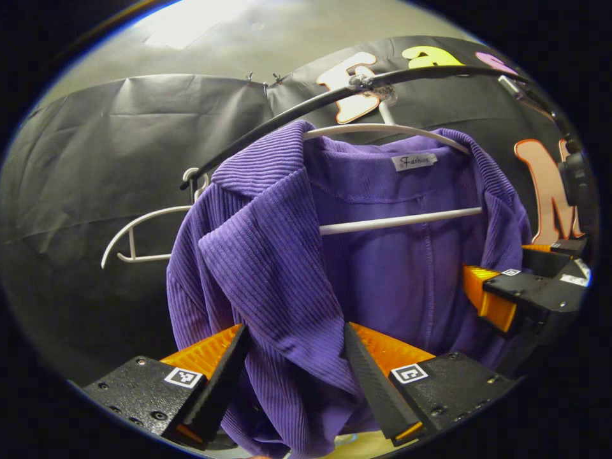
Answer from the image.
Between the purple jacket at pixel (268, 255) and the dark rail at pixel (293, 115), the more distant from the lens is the dark rail.
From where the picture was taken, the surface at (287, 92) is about 71 cm away.
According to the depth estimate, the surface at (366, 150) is 17 cm from the camera.
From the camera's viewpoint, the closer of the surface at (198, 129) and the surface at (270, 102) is the surface at (198, 129).
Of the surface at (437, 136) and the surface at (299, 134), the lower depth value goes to the surface at (299, 134).
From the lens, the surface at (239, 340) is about 10 cm away.
